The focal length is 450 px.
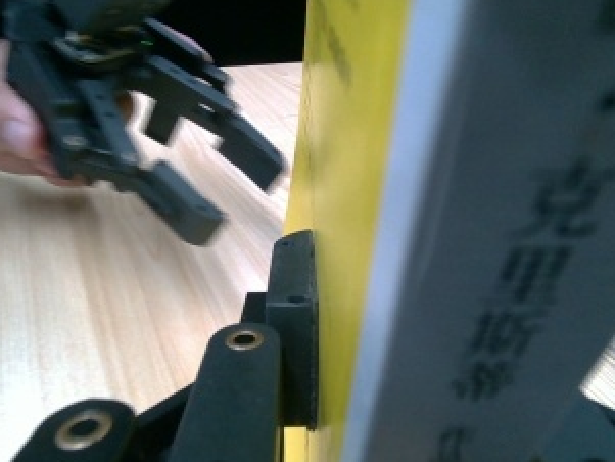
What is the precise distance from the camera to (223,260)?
0.277 metres

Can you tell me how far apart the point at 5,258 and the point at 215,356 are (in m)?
0.250

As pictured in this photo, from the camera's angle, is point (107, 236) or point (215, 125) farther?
point (107, 236)

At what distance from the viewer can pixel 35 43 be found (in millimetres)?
197

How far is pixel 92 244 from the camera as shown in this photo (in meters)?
0.276

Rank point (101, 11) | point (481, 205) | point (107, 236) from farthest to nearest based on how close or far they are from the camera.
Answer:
point (107, 236)
point (101, 11)
point (481, 205)

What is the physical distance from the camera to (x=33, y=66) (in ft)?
0.630

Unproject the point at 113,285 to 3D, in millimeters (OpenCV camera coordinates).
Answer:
(-110, 31, 251)

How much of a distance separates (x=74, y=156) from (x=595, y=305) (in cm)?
20.2

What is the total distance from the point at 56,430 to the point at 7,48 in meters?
0.201

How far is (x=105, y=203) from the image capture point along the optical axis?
1.020ft

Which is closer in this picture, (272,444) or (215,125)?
(272,444)

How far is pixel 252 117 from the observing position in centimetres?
44.6

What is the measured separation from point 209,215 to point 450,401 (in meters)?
0.167

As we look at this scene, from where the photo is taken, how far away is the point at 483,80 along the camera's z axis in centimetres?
3.1

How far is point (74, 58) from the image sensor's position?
200 mm

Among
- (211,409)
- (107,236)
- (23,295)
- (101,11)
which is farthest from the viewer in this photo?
(107,236)

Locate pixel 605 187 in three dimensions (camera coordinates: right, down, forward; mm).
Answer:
(24, -3, 35)

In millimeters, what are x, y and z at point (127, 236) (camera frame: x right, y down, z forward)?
(-116, 3, 286)

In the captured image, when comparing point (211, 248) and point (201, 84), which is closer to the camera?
point (201, 84)

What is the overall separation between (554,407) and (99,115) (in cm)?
20.6

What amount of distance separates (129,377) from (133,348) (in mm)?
16

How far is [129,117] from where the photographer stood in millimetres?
254
